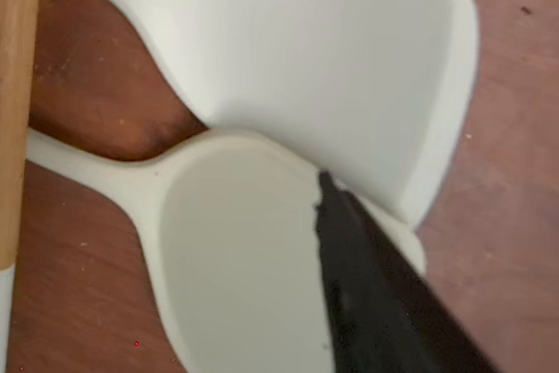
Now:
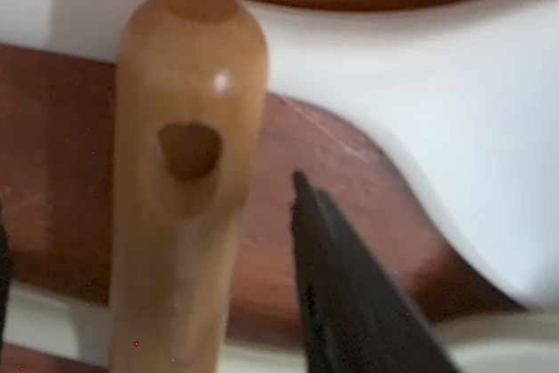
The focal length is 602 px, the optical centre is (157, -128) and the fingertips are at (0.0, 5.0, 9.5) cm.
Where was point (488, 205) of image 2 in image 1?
[179, 49]
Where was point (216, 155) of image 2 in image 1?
out of view
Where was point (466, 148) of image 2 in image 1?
[166, 15]
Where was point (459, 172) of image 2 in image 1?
[167, 34]
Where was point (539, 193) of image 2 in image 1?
[203, 44]
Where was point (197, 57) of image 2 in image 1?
out of view
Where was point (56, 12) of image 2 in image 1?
out of view
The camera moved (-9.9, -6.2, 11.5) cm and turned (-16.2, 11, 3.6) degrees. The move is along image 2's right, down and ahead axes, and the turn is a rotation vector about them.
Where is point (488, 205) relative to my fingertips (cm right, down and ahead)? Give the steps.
Match in image 1: (179, 49)
Lens distortion: small
Corrected for the turn = (179, 49) rotated by (16.2, -11, -3.6) degrees = (69, -124)
Disparity in x = 69 − 488 = -419 px
Pixels from centre = 69 − 157 = -88 px
Depth = (focal length × move right − pixels from centre × move ahead) / disparity = (602 × (-9.9) − (-88) × 11.5) / (-419) = (-5959.8 − (-1012)) / (-419) = -4947.8 / (-419) = 11.8 cm
Right of the camera ≈ 6.5 cm
Down from the camera ≈ 6.1 cm
From the fingertips = (right, down, depth) − fingertips = (6.5, 6.1, 11.8) − (0.0, 5.0, 9.5) = (6.5, 1.1, 2.3) cm
Between the fingers? no
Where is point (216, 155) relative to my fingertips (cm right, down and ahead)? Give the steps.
Match in image 1: out of view, so can't triangulate
Estimated depth ≈ 8.7 cm
Right of the camera ≈ 0.9 cm
Down from the camera ≈ 3.8 cm
From the fingertips = (right, down, depth) − fingertips = (0.9, 3.8, 8.7) − (0.0, 5.0, 9.5) = (0.9, -1.2, -0.8) cm
Between the fingers? maybe
